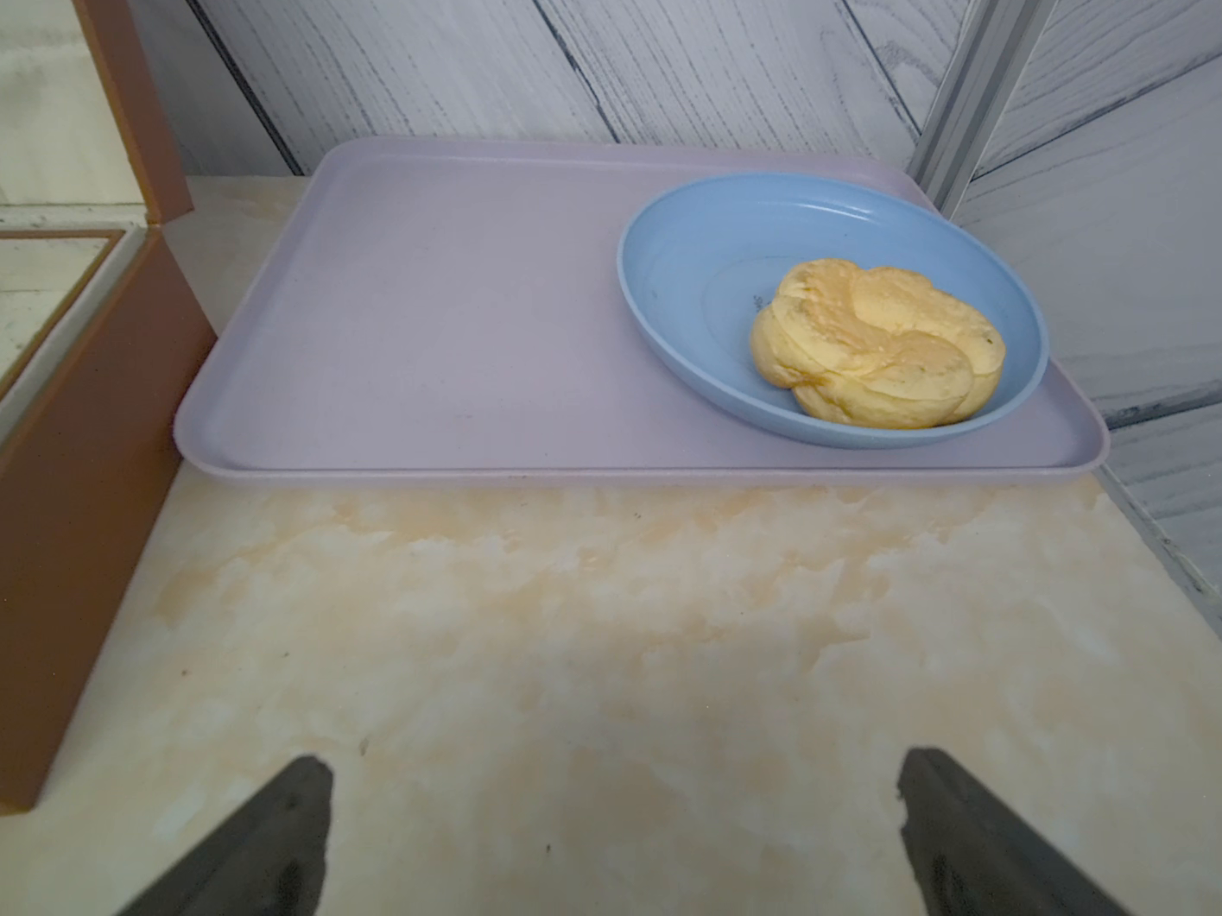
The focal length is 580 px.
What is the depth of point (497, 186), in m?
0.345
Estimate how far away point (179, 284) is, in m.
0.214
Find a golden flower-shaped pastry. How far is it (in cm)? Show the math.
Position in the image: (883, 352)
Endpoints: (753, 326), (1001, 367)
Size in the image = √((1001 - 753)² + (367 - 326)²) = 251 px
Physical size ≈ 9.4 cm
Distance = focal length · physical size / size in the image = 580 · 9.4 / 251 = 21.7 cm
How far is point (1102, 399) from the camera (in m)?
0.319
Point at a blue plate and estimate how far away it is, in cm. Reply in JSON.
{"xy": [711, 249], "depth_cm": 30.9}
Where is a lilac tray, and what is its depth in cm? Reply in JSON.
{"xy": [434, 349], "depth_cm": 25.4}
